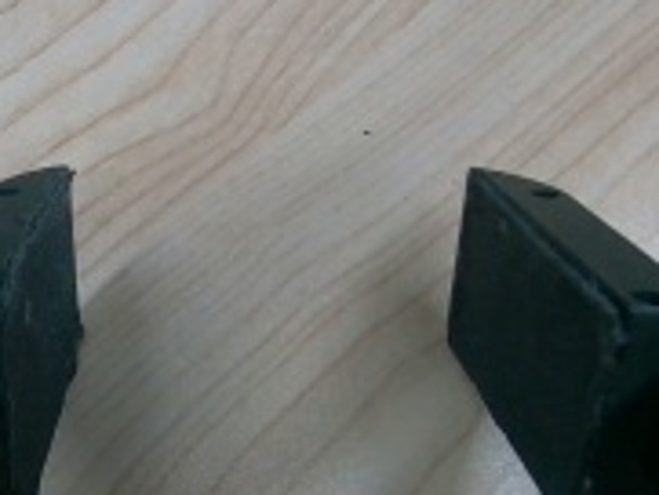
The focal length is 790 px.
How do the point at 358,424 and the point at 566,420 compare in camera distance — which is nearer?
the point at 566,420

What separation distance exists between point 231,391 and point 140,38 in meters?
0.062

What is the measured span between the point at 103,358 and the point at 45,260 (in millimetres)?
26

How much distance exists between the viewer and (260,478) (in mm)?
100

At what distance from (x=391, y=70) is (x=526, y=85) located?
0.022 metres

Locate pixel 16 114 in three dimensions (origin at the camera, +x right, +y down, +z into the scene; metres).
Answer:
(-0.049, -0.021, 0.119)

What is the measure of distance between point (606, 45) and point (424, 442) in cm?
7.7

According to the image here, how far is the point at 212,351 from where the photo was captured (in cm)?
10.6

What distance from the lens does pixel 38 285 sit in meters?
0.080

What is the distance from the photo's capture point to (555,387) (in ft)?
0.260

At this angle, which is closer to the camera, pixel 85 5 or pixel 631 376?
pixel 631 376

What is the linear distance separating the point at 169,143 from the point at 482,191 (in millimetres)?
52

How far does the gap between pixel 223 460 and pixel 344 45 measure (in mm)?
71

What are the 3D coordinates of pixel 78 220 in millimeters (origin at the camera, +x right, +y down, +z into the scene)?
(-37, -4, 114)

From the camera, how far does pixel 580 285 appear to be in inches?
2.96

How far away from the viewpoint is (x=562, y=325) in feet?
0.256

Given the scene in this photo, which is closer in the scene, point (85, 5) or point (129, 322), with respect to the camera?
point (129, 322)

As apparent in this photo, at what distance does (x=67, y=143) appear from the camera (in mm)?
118

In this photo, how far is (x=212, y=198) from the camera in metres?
0.117

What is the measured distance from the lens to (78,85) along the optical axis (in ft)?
0.403

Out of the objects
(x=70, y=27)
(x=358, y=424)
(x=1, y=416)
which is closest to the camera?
(x=1, y=416)

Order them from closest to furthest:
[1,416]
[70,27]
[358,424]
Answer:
[1,416]
[358,424]
[70,27]

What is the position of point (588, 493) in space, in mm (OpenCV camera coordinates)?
(23, 22, 75)
